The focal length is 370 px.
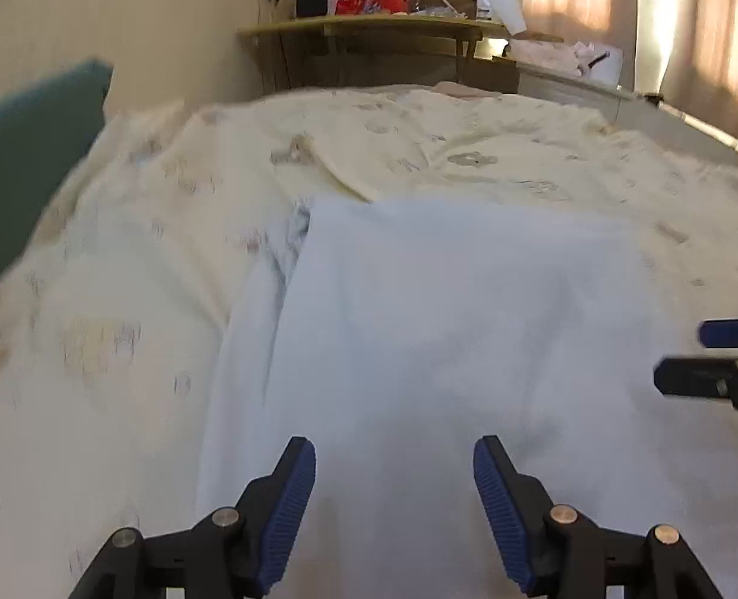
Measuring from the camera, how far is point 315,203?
0.24m

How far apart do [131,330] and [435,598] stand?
187 mm

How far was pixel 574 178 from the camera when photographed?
335 millimetres

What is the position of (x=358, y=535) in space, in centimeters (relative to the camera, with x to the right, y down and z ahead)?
(-0.5, 7.9, 10.6)

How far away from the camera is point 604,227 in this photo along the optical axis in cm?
22.8

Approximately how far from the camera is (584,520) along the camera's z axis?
2.32 inches

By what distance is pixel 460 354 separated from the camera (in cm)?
15.7

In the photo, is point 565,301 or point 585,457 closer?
point 585,457

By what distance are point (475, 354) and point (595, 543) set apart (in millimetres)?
108

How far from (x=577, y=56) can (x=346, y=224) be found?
1.48 m

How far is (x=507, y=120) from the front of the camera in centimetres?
47.4

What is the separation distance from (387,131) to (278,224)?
24.3cm

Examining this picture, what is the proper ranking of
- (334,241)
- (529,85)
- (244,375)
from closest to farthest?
(244,375)
(334,241)
(529,85)

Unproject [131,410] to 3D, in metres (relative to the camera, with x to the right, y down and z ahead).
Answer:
(-0.109, 0.046, 0.135)

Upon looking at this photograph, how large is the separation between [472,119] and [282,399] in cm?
47.6

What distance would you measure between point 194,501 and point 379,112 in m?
0.51

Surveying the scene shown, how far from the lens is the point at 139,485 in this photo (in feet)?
0.36

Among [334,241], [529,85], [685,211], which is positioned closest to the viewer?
[334,241]

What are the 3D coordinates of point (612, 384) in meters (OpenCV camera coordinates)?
(0.114, 0.038, 0.141)

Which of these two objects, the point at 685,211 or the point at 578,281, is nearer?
the point at 578,281

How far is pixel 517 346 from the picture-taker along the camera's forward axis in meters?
0.16

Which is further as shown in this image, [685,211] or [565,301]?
[685,211]

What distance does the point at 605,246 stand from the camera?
21.4 centimetres
